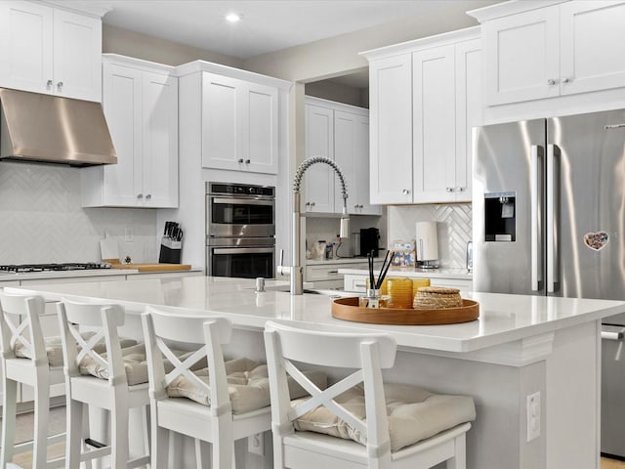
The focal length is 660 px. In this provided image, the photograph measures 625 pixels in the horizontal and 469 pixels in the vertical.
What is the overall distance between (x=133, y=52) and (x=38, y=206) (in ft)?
4.94

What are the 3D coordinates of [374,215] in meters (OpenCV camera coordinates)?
(0.67, -0.21, 7.12)

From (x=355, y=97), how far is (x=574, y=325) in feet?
18.8

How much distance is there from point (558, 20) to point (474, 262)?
1.48 m

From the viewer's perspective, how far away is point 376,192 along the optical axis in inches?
200

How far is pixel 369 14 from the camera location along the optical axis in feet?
16.6

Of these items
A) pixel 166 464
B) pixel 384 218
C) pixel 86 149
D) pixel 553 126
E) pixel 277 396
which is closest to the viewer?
pixel 277 396

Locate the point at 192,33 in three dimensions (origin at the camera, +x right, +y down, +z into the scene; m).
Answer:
(-1.00, -1.68, 5.50)

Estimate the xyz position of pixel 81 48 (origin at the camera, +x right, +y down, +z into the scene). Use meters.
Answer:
(-1.67, -1.34, 4.75)

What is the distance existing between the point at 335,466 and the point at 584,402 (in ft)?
3.36

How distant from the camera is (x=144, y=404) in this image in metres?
2.28

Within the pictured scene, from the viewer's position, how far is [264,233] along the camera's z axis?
567cm

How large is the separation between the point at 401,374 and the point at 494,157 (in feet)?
7.15

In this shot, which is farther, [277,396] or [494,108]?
[494,108]

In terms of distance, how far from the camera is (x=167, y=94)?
17.5 feet

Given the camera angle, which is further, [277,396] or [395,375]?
[395,375]

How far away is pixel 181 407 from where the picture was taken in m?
1.96

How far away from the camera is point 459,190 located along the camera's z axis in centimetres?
461

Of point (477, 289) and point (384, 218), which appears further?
point (384, 218)

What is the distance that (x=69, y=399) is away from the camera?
2.41m

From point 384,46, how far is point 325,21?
1.67 feet

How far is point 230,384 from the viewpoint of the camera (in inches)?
79.4

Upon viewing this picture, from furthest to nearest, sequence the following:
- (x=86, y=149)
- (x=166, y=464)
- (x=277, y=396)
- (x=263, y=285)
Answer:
(x=86, y=149) → (x=263, y=285) → (x=166, y=464) → (x=277, y=396)
